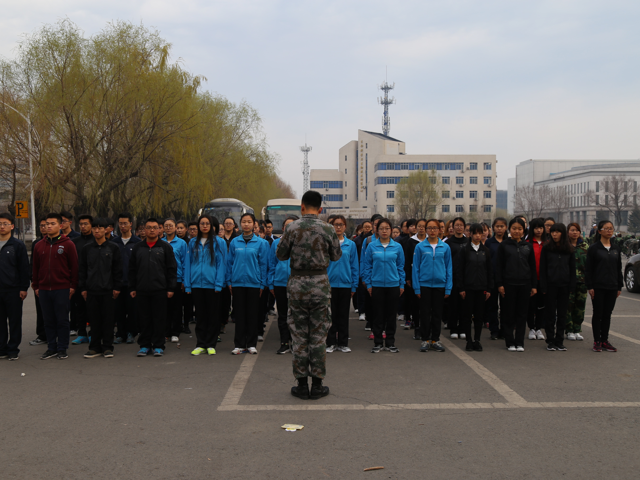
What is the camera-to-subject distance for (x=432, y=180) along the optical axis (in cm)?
7235

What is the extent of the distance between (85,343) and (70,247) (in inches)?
68.3

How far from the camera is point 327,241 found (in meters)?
5.15

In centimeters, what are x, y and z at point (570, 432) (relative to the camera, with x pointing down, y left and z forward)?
(158, -205, 424)

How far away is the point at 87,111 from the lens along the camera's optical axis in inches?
799

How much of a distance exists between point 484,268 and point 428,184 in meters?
65.0

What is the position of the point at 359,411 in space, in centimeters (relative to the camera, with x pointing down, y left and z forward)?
(158, -37, 472)

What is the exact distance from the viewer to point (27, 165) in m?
24.5

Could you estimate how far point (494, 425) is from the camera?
4399 millimetres

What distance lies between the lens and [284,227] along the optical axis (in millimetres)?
6342

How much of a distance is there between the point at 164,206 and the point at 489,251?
21.3 meters

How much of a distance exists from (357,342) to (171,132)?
17353mm

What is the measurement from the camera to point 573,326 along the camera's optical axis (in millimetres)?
8321

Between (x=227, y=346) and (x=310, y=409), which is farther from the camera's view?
(x=227, y=346)

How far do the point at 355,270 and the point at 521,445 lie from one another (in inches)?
146

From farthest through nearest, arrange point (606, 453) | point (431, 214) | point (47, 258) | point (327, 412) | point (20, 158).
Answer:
point (431, 214)
point (20, 158)
point (47, 258)
point (327, 412)
point (606, 453)

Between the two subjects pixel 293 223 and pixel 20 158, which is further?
pixel 20 158

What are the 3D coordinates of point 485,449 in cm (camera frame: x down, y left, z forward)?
(159, -125, 389)

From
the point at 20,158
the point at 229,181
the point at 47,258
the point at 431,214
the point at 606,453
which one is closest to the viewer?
the point at 606,453

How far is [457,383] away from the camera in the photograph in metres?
5.65

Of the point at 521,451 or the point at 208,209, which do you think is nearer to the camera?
the point at 521,451

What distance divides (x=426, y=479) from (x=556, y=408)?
2083 mm

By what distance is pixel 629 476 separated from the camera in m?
3.47
